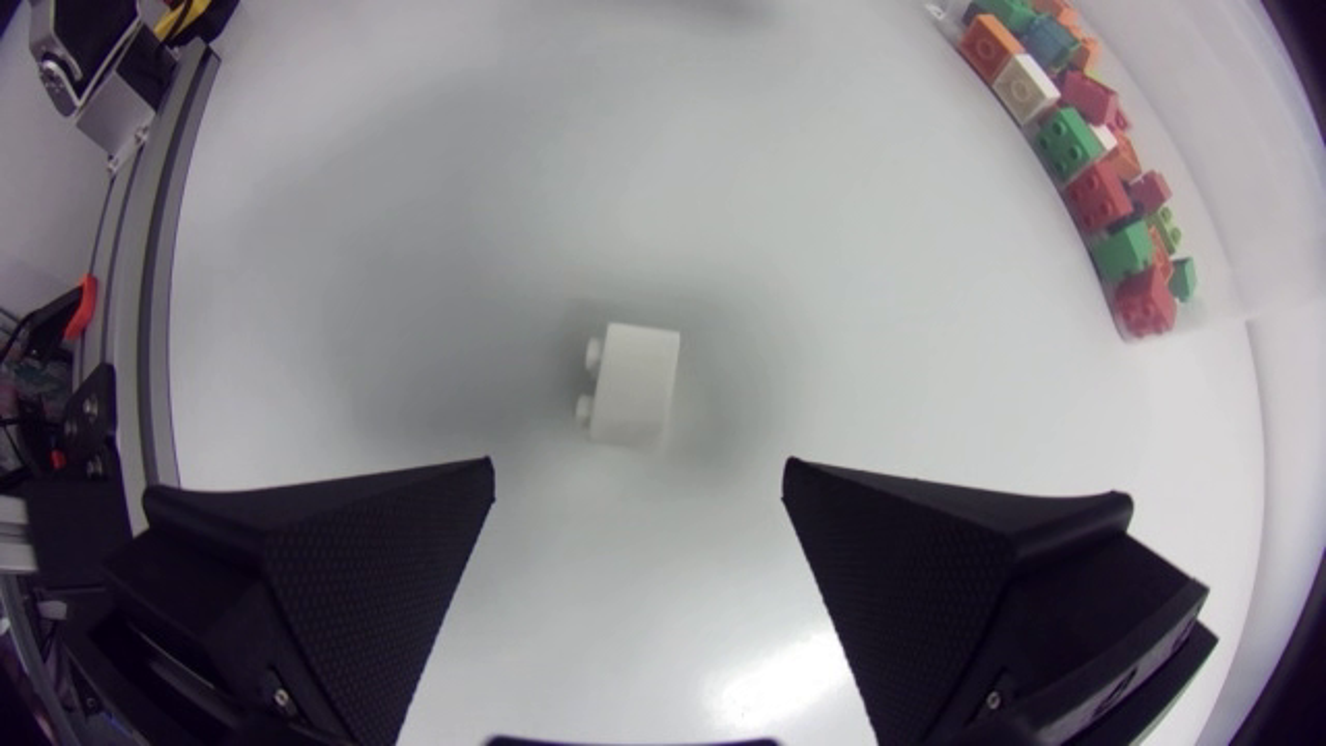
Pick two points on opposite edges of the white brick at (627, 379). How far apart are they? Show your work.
Physical size ≈ 3.1 cm
Edges: (618, 444), (635, 325)
Apparent size = √((635 − 618)² + (444 − 325)²) = 120 px
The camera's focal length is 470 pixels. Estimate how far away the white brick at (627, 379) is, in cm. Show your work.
Depth = focal length × physical size / apparent size = 470 × 3.1 / 120 = 12.1 cm
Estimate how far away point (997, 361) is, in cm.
15.3
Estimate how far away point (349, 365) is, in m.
0.15
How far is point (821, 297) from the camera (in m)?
0.16
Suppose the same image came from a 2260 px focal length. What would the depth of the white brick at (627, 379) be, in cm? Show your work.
Depth = focal length × physical size / apparent size = 2260 × 3.1 / 120 = 58.4 cm
